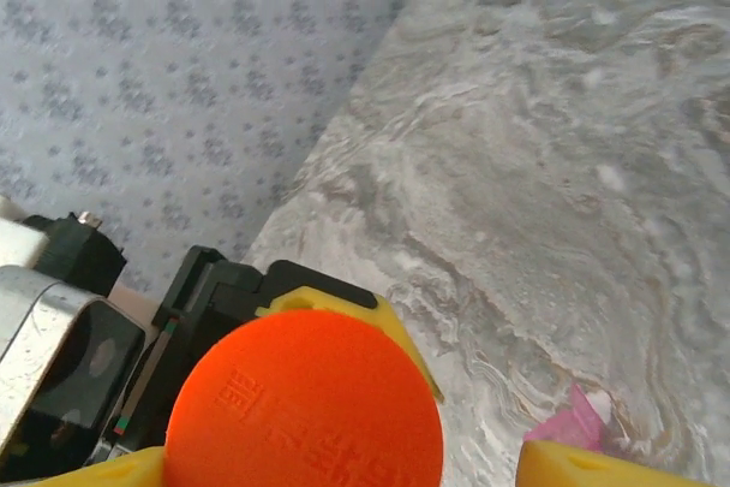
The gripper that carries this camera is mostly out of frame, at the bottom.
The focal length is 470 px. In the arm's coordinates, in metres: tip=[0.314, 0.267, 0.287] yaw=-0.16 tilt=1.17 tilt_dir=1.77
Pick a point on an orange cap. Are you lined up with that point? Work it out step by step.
Orange cap: pixel (304, 444)
Going straight down, the gripper lands at: (352, 466)
Error right in the picture ≈ 0.003 m
Error up in the picture ≈ 0.000 m
Picture right, in the arm's axes = (cos(yaw), sin(yaw)) = (cos(-0.16), sin(-0.16)) = (0.987, -0.159)
Picture up, in the arm's axes = (-sin(yaw), cos(yaw)) = (0.159, 0.987)
Move = error right × picture right + error up × picture up = 0.003 × (0.987, -0.159) + 0.000 × (0.159, 0.987) = (0.003, 0.000) m
New position = tip + move = (0.314, 0.267) + (0.003, 0.000) = (0.317, 0.267) m
Distance to move = √(0.003² + 0.000²) = 0.003 m
Lined up (within 0.02 m)? 0.003 < 0.02, so yes
